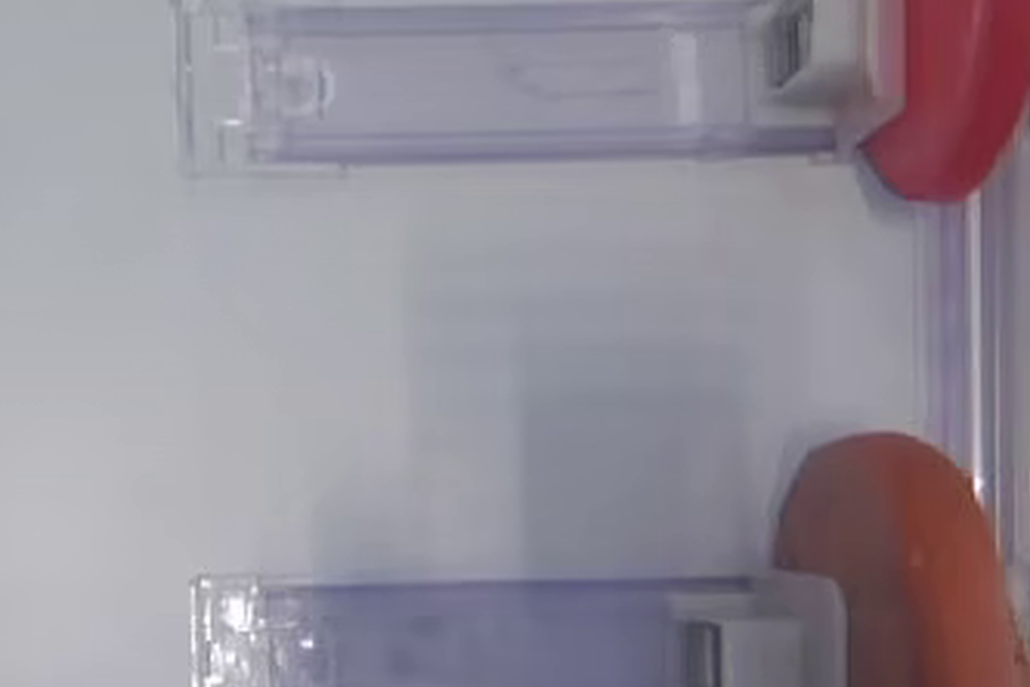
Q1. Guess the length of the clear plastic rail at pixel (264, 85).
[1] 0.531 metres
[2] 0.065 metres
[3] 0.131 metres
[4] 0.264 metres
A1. 3

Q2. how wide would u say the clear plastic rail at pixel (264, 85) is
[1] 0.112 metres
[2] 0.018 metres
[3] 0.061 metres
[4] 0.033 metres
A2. 4

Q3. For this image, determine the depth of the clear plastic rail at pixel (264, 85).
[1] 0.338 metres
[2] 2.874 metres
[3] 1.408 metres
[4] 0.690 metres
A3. 1

